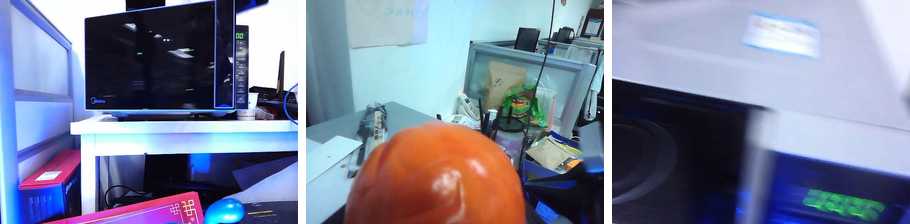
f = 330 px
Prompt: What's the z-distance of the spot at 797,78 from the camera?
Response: about 7.6 inches

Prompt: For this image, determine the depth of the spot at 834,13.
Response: about 11.4 inches

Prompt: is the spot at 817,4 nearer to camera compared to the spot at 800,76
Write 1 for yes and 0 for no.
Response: 0

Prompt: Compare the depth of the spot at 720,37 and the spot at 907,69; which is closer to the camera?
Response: the spot at 720,37

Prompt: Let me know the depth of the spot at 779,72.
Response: about 7.7 inches

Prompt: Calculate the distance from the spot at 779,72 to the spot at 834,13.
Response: about 4.9 inches

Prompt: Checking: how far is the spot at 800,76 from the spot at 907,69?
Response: about 17.0 inches

